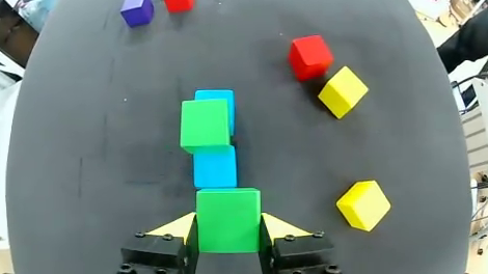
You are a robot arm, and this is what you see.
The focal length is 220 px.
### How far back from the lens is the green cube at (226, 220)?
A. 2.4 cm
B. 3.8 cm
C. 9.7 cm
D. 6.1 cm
C

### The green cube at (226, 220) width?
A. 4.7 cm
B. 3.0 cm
B

